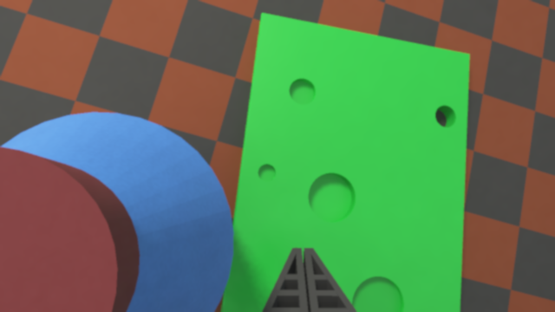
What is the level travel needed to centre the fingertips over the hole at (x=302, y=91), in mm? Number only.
81
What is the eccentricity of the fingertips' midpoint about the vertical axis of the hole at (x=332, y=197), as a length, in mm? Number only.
34
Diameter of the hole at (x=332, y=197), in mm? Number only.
25
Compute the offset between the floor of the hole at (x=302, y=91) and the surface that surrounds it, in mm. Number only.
4
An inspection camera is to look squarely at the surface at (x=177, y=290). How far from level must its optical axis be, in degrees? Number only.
31
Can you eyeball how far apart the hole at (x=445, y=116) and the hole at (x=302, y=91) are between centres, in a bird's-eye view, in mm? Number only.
82
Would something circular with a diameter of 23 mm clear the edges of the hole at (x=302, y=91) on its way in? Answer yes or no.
No
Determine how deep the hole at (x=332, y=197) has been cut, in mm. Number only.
6
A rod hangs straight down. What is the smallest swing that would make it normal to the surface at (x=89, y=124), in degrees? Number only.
59
